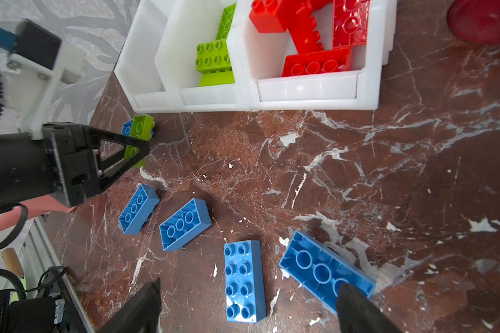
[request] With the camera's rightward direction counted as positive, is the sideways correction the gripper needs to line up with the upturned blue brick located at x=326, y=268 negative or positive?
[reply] Positive
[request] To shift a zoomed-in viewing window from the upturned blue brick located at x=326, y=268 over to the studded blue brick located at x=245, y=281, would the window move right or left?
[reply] Left
